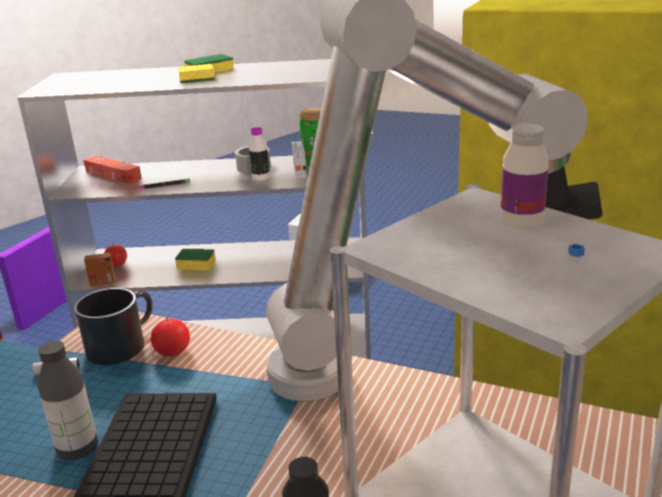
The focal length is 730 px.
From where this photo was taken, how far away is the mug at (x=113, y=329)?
~1.094m.
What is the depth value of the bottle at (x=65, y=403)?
~0.892m.
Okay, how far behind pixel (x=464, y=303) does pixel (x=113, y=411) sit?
~0.417m.
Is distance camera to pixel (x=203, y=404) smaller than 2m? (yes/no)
Yes.
